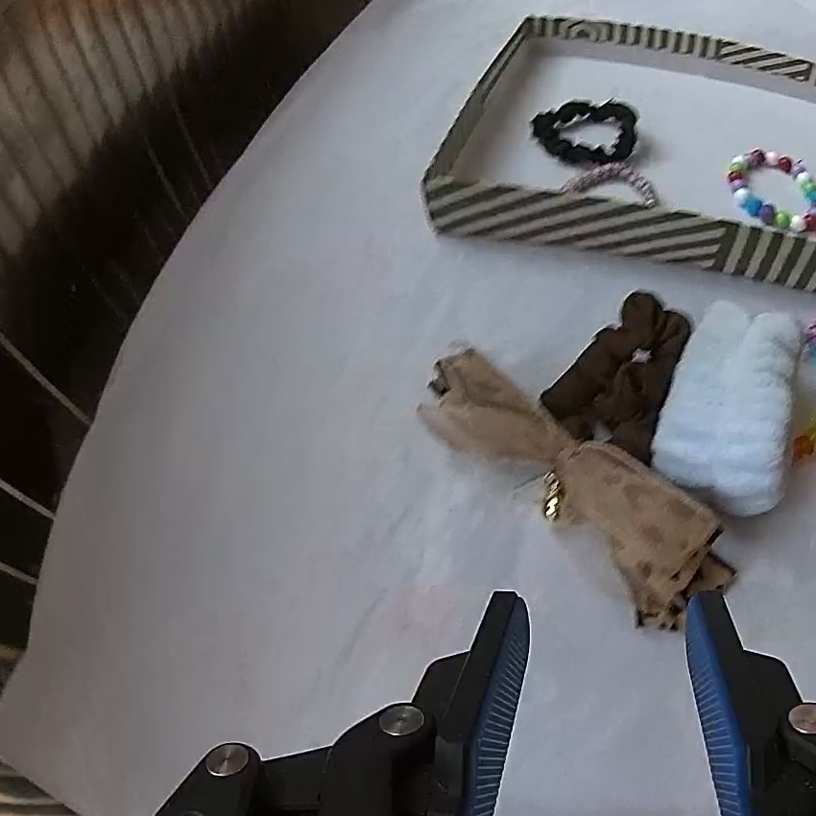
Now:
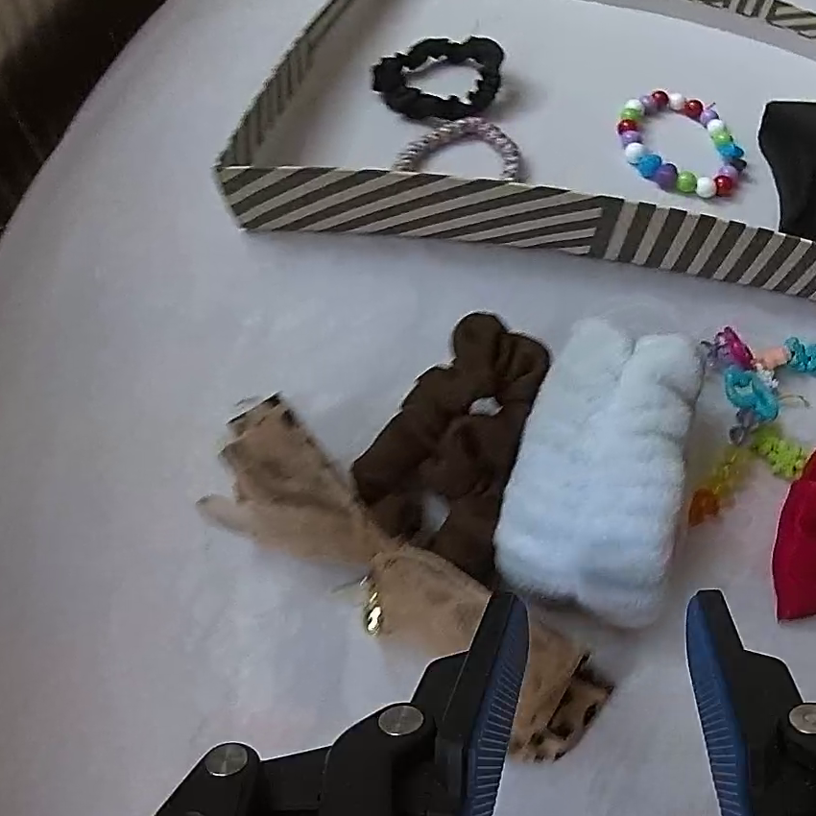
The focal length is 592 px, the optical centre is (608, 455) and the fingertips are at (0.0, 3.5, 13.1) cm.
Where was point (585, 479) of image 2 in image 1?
[721, 399]
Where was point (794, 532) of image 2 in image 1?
out of view
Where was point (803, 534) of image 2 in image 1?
out of view
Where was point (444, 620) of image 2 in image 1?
[615, 496]
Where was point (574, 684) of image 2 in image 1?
[708, 557]
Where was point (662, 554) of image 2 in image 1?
[780, 452]
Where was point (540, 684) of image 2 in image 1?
[685, 545]
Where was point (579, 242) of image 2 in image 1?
[706, 257]
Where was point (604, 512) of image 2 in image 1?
[735, 420]
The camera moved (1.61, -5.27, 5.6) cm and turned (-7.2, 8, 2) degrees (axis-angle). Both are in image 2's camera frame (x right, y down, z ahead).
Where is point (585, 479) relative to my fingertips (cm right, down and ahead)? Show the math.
In image 1: (721, 399)
Lens distortion: small
Corrected for the turn = (721, 399) rotated by (7.2, -8, -2) degrees = (635, 322)
Shift in y = 322 - 479 = -157 px
Pixels from centre = 322 - 455 = -133 px
Depth = (focal length · move down - pixels from centre · move ahead) / shift = (592 · (-5.27) - (-133) · 5.6) / (-157) = (-3119.84 - (-744.8)) / (-157) = -2375.04 / (-157) = 15.1 cm
Right of the camera = (x - centre x) · depth / focal length = (585 - 608) · 15.1 / 592 = -0.6 cm
Down from the camera = (y - centre y) · depth / focal length = (479 - 455) · 15.1 / 592 = 0.6 cm
From the fingertips = (right, down, depth) - fingertips = (-0.6, 0.6, 15.1) - (0.0, 3.5, 13.1) = (-0.6, -2.9, 2.0) cm
If I closed now, would that point be between the fingertips? no
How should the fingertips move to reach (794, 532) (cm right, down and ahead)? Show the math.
In image 1: out of view, so can't triangulate
Depth ≈ 18.9 cm
Right of the camera ≈ 6.2 cm
Down from the camera ≈ 2.5 cm
From the fingertips = (right, down, depth) - fingertips = (6.2, 2.5, 18.9) - (0.0, 3.5, 13.1) = (6.2, -1.0, 5.8) cm
If I closed now, would that point be between the fingertips? no
